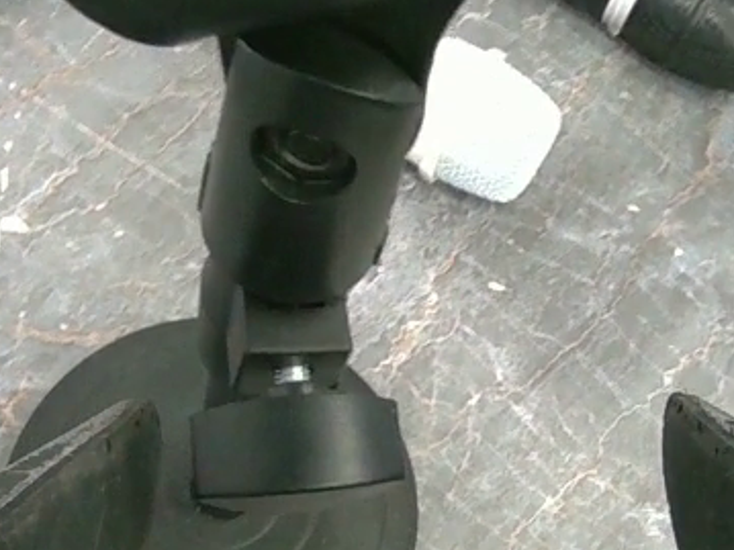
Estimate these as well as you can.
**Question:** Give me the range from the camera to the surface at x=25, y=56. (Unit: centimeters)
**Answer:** 31.3 cm.

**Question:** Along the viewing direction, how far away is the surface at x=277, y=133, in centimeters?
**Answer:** 9.8 cm.

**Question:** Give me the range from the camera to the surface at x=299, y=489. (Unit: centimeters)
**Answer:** 11.3 cm.

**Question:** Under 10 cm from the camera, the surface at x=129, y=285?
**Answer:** No.

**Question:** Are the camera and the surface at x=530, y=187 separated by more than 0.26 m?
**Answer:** Yes.

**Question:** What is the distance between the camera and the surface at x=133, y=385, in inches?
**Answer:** 9.9 in.

